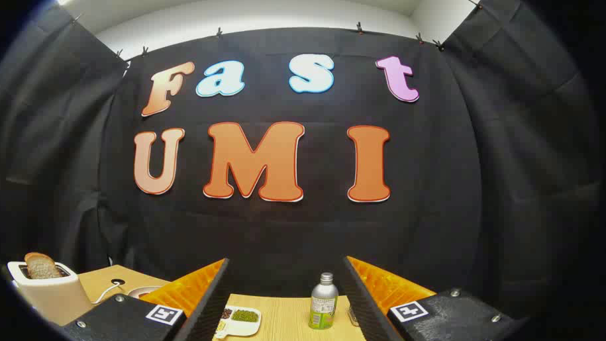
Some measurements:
1. I want to know how far the small metal bottle at 324,302 is from the camera. (in cm)
37.7 centimeters
2. I want to know how far the small white divided dish at 240,320 is from the camera. (in cm)
39.8 centimeters
3. I want to know how far the surface at 331,268 is from the camera. (in cm)
68.8 centimeters
4. I want to know how far the surface at 153,237 is from the camera. (in cm)
75.6 centimeters
